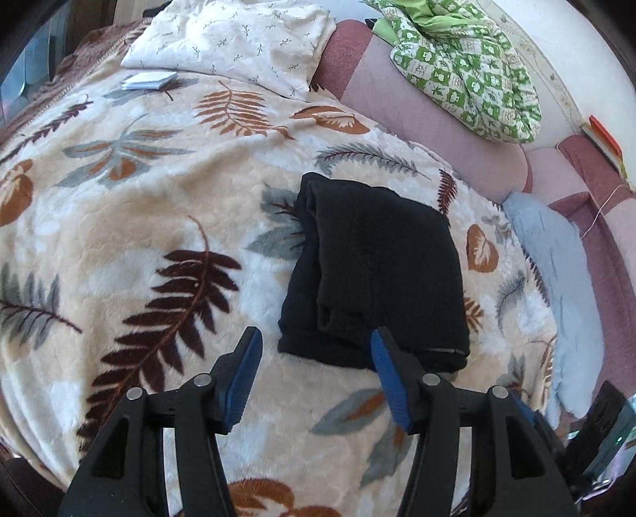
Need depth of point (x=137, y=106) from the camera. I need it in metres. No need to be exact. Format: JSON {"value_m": 0.21}
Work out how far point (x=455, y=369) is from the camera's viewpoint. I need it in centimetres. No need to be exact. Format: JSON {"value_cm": 20}
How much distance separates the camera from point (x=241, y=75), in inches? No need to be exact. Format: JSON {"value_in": 12}
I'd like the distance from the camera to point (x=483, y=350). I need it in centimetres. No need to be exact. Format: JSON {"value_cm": 26}
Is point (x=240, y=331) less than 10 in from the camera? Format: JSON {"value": true}
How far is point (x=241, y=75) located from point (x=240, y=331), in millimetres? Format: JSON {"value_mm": 415}
